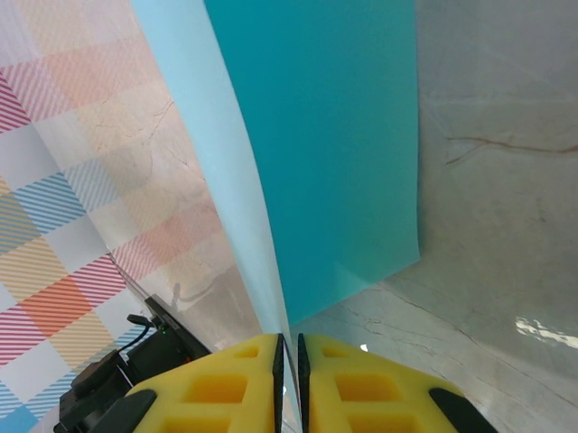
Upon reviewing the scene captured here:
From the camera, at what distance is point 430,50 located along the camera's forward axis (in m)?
0.060

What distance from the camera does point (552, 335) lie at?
0.233 feet

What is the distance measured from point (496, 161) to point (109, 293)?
30.32 inches

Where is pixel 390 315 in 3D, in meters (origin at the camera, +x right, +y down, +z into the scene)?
(0.032, 0.030, 0.108)

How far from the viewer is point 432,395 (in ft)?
0.197

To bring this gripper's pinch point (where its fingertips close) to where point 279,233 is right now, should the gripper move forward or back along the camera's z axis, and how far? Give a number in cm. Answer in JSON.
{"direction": "back", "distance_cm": 1.8}

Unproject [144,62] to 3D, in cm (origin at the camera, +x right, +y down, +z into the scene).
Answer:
(-5.8, -6.4, 14.6)

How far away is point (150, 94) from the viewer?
15.7 centimetres

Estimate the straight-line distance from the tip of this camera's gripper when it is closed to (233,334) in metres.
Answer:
0.186

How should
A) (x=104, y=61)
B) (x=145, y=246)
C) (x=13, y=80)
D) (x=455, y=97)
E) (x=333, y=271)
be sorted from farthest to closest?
1. (x=13, y=80)
2. (x=145, y=246)
3. (x=104, y=61)
4. (x=333, y=271)
5. (x=455, y=97)

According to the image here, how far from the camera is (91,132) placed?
277mm

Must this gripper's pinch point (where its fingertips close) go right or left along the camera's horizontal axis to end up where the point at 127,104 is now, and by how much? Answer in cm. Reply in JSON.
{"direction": "left", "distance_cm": 8.4}

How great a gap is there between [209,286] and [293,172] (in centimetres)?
19.5

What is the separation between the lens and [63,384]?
676 millimetres

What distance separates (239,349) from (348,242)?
0.113ft

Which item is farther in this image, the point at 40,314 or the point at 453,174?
the point at 40,314

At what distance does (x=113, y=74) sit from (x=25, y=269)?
58.4 cm

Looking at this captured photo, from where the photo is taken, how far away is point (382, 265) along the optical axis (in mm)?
85

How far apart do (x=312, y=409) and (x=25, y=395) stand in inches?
31.49

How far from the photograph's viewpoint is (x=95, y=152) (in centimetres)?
30.3

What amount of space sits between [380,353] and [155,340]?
0.388 meters

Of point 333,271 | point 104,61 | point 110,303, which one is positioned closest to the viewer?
point 333,271

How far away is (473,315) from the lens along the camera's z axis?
84 millimetres

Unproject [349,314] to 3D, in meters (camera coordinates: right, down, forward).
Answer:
(0.023, 0.034, 0.126)

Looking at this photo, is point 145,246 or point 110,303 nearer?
point 145,246

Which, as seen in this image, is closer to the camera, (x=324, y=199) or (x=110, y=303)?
(x=324, y=199)

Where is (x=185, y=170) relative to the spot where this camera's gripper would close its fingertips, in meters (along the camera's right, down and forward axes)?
(-0.049, -0.058, 0.079)
